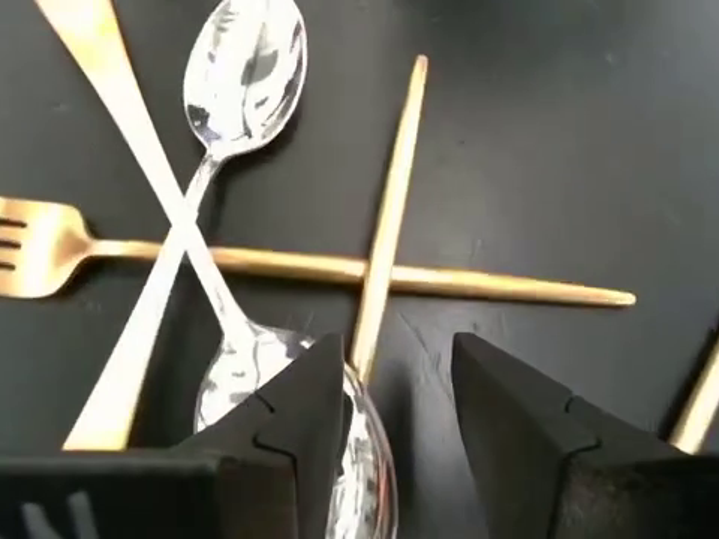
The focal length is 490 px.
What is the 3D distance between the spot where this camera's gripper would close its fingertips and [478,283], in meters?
0.054

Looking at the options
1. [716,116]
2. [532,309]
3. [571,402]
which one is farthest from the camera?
[716,116]

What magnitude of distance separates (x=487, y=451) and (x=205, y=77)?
12.8 cm

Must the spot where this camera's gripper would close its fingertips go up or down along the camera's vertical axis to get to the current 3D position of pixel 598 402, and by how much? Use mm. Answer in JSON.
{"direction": "down", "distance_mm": 22}

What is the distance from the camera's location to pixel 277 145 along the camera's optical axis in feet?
0.543

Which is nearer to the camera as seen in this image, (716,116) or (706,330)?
(706,330)

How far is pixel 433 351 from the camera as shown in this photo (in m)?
0.149

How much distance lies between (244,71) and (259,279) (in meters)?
0.063

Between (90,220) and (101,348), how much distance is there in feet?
0.134

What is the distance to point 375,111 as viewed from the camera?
0.573 ft

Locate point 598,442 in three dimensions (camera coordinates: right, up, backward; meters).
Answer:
(0.030, -0.022, -0.062)

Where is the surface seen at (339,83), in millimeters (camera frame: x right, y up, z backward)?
(-7, 68, -177)

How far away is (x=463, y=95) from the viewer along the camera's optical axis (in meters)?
0.182

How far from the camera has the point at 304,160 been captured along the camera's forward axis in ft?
0.541

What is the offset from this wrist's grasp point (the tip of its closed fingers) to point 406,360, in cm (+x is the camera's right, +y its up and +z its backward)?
(0.6, -0.8, -3.8)

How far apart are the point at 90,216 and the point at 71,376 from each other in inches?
1.94

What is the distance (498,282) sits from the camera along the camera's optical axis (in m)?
0.154

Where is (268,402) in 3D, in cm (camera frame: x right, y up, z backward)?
(-1.3, -2.0, -7.2)

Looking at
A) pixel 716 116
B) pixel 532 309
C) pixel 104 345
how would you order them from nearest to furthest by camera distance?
pixel 104 345
pixel 532 309
pixel 716 116

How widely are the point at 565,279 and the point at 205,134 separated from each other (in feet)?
0.406

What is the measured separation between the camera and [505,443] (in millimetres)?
78

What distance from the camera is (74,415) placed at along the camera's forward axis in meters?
0.130

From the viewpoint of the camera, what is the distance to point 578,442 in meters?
0.062

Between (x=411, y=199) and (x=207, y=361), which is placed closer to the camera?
(x=207, y=361)

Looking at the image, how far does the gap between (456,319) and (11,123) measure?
15.8cm

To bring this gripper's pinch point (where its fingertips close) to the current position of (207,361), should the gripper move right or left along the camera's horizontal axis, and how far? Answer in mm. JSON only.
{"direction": "left", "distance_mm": 52}

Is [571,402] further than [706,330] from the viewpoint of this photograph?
No
